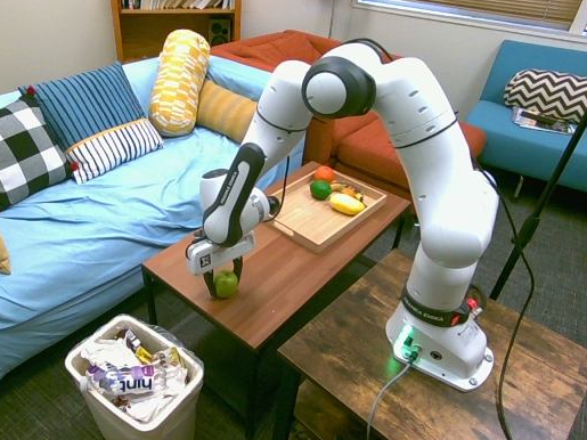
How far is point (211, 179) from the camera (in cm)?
106.8
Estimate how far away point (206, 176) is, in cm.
108.7
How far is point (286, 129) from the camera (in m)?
0.890
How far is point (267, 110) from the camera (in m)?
0.890
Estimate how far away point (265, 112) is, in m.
0.896
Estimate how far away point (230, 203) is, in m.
0.961
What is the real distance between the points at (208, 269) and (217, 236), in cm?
19.4
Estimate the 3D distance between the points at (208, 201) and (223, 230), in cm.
13.2
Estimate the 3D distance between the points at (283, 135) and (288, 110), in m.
0.053
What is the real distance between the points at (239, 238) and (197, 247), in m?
0.175
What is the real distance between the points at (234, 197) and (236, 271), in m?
0.347
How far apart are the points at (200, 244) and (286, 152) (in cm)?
35.2
